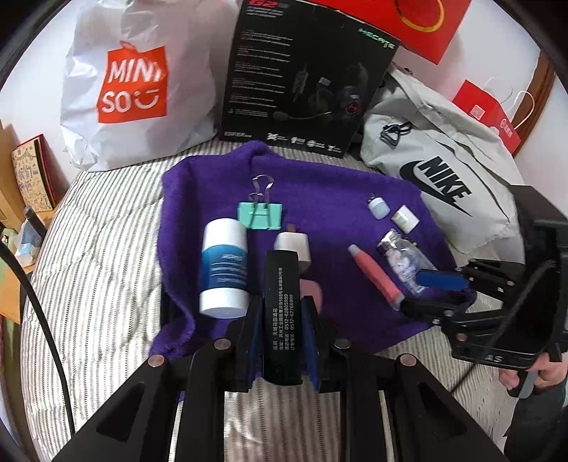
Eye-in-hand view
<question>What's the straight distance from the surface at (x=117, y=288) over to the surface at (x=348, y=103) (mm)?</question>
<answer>Roughly 362 millimetres in a straight line.</answer>
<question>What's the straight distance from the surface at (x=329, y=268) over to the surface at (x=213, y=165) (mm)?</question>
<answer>Roughly 163 millimetres in a straight line.</answer>
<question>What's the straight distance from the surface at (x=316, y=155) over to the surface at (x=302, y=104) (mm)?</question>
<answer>Roughly 95 millimetres in a straight line.</answer>
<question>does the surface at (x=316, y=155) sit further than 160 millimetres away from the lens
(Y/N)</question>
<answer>Y</answer>
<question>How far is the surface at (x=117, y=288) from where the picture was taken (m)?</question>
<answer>The surface at (x=117, y=288) sits about 0.16 metres away.</answer>
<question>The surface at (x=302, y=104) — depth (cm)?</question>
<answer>Maybe 26 centimetres.</answer>
